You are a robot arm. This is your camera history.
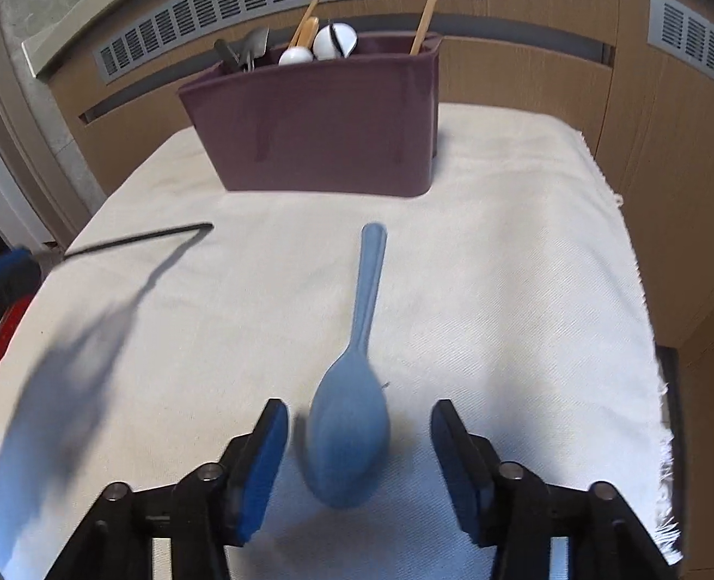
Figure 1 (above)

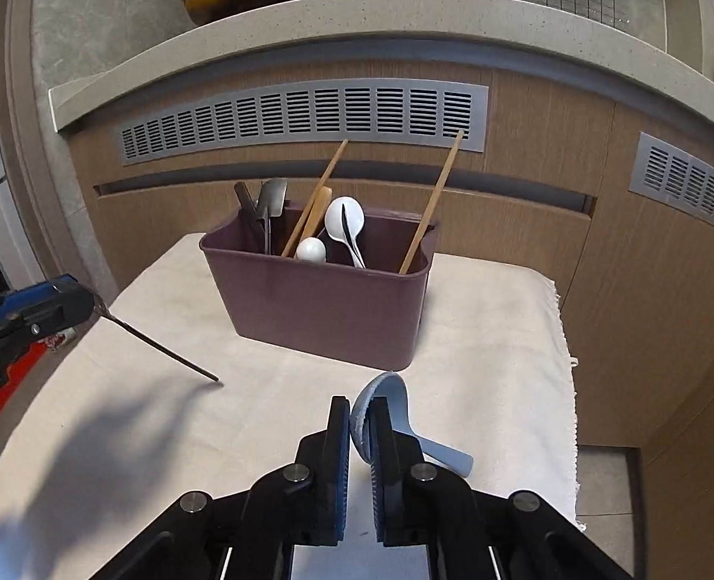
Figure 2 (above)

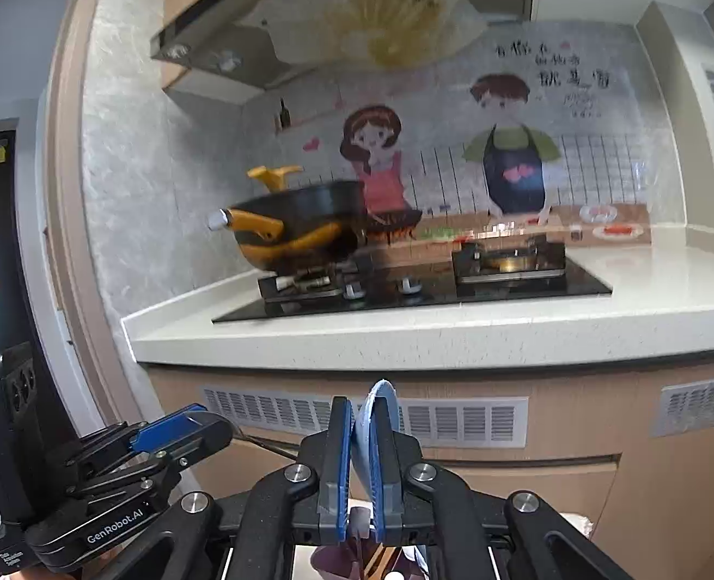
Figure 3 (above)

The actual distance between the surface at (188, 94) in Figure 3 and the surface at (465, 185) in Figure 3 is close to 890 mm.
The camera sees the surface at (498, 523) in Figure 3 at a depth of 59 mm.
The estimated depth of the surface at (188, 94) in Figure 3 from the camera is 834 mm.
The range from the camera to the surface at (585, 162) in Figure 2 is 304 mm.
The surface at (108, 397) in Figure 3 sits 577 mm from the camera.
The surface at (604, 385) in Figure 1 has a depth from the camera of 119 mm.
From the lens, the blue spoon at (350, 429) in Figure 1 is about 119 mm away.
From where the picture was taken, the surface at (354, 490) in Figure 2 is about 196 mm away.
